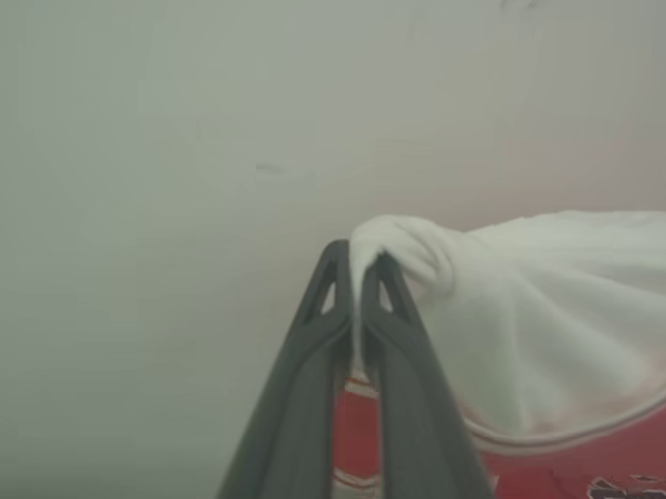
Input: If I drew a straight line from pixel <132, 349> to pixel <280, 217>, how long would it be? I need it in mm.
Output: around 147 mm
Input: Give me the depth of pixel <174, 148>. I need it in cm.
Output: around 24.6 cm
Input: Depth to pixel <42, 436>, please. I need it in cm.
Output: around 35.7 cm
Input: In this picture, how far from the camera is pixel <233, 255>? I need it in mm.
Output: around 277 mm
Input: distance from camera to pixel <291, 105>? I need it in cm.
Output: around 22.9 cm
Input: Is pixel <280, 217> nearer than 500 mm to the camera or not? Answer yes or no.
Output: yes
